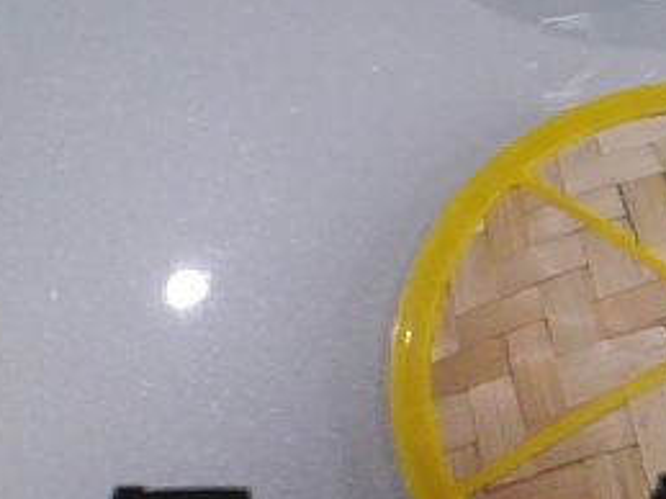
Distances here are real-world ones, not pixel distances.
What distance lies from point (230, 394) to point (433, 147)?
119 mm

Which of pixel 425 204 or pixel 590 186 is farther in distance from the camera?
pixel 425 204

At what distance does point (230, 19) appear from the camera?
0.511m

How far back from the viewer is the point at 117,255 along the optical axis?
0.462m

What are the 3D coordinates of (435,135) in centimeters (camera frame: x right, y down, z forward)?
(3.8, -4.3, 46.9)

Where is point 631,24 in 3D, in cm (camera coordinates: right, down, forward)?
(11.5, -8.7, 48.3)

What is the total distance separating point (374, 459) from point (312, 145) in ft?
0.415

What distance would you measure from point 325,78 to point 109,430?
0.157 meters

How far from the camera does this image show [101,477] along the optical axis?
16.54 inches

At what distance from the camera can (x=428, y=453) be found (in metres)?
0.386

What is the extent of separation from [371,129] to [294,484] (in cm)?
14.0

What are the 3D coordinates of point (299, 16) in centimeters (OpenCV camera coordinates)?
(-1.3, -9.3, 50.7)

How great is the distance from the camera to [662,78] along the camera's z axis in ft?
1.536

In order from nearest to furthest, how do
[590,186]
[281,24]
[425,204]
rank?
[590,186], [425,204], [281,24]

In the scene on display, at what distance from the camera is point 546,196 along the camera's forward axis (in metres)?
0.421

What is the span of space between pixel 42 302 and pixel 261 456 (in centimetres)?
10.1

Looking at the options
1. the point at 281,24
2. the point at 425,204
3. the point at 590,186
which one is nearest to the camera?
the point at 590,186

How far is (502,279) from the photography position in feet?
1.335

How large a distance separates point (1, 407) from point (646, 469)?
8.49 inches

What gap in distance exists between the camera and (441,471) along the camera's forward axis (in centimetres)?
38.1

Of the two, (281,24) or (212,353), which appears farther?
(281,24)

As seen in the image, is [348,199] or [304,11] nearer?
[348,199]

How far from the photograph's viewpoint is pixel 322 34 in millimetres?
501
